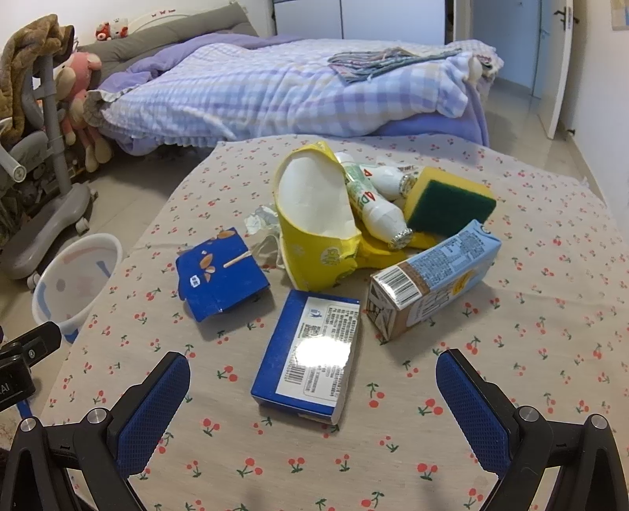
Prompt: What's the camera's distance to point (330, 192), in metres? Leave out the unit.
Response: 0.225

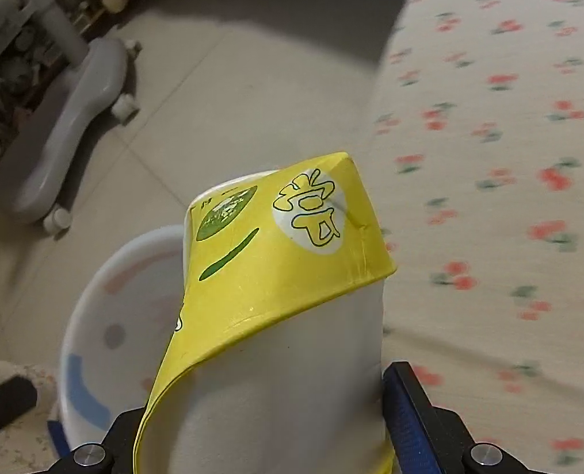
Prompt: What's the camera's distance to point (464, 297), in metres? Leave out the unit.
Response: 0.162

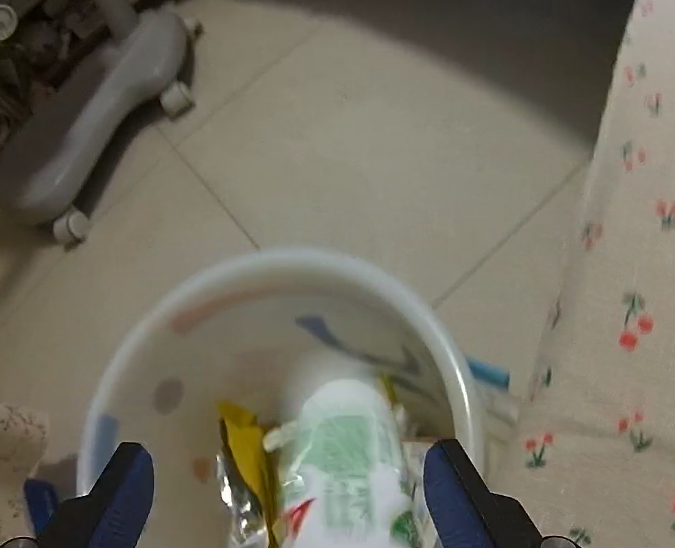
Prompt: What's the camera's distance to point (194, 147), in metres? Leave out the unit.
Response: 0.842

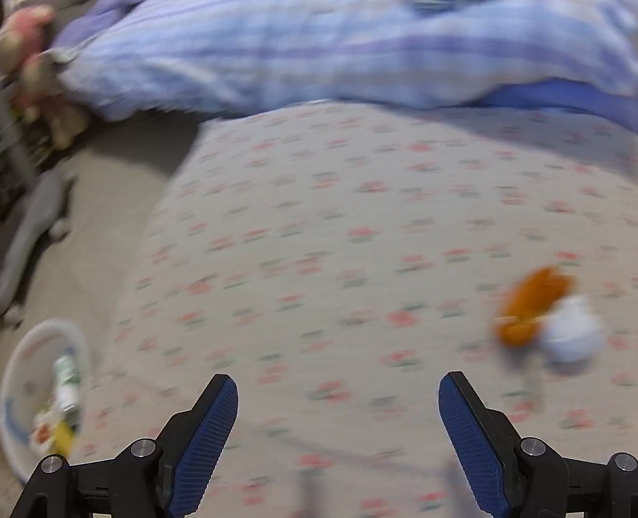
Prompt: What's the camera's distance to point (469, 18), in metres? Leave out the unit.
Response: 0.215

